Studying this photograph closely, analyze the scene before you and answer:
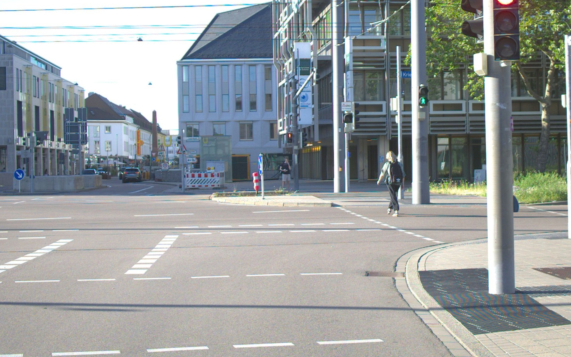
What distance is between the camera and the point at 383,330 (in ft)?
31.0

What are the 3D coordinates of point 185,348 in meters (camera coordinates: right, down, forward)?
(-0.80, 1.35, 8.53)

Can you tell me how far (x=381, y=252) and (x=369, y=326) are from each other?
6.95 meters

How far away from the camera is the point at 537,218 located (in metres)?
24.5

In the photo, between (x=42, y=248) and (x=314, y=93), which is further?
(x=314, y=93)

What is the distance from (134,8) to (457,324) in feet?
94.8

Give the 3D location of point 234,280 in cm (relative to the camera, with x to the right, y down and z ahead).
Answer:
(-62, 123, 1294)

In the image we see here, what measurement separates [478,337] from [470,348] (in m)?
0.44

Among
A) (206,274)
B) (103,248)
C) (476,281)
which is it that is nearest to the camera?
(476,281)

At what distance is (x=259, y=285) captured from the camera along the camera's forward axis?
492 inches

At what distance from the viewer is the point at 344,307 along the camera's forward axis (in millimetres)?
10842

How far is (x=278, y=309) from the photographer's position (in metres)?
10.5

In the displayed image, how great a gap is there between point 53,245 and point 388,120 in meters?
49.8

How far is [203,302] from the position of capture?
1114 cm

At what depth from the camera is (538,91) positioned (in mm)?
62210

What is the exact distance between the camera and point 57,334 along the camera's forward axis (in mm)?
9096

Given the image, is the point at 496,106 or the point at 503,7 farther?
the point at 496,106

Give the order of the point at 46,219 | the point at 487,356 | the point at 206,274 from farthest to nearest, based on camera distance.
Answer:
1. the point at 46,219
2. the point at 206,274
3. the point at 487,356

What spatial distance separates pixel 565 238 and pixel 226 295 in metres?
9.15

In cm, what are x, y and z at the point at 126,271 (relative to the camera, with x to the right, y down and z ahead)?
(-208, 121, 1396)

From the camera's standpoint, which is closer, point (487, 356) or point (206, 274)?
point (487, 356)

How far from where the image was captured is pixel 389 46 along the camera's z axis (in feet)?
215

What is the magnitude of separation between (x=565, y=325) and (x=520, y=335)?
1.79 ft
